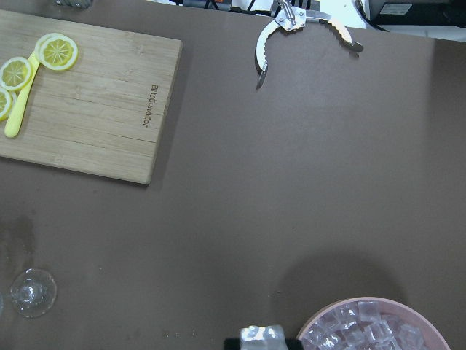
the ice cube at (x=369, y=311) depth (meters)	0.41
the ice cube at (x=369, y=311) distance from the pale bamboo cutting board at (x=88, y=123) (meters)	0.48
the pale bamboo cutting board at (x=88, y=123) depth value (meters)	0.52
